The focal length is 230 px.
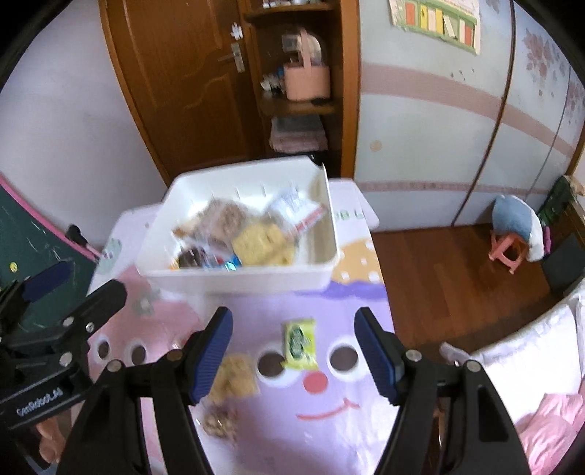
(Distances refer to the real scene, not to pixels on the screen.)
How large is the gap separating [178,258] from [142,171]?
134.0cm

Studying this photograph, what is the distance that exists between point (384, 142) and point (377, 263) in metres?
0.637

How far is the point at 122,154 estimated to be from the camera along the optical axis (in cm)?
99.5

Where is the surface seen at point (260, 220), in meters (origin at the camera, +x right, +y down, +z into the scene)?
(-0.051, -0.048, 0.343)

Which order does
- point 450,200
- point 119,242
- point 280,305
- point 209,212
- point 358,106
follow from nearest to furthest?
point 280,305, point 209,212, point 119,242, point 358,106, point 450,200

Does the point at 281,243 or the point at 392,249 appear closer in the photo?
the point at 281,243

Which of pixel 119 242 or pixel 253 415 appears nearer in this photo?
pixel 253 415

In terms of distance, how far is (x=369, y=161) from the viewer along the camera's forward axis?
0.834m

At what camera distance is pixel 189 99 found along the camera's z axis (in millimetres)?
1042

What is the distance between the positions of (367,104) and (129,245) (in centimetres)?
84.9

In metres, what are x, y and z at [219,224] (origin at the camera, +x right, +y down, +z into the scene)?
(-0.124, -0.046, 0.363)

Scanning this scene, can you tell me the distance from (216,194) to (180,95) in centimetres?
112.9

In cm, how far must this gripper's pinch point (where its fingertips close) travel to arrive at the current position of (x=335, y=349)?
19.6

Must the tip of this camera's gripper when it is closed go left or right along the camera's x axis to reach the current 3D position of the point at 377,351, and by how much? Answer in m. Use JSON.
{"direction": "right", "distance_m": 0.034}

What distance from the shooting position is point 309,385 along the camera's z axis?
0.859ft

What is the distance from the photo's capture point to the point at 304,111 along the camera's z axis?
0.703 meters

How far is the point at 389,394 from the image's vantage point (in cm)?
6.5

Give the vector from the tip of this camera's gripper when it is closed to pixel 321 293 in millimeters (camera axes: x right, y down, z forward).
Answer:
(42, 28, 210)

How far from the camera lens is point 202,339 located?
0.085m

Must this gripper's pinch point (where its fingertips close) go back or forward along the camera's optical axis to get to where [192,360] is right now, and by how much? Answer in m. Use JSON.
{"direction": "back", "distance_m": 0.057}

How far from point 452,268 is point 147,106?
7.059ft

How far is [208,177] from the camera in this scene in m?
0.432

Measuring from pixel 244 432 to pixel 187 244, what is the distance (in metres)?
0.329

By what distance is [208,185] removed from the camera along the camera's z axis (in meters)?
0.448

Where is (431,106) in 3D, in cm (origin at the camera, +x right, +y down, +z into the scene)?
(52.6, -55.4, 59.5)

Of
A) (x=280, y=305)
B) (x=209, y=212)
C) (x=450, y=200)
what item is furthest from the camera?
(x=450, y=200)
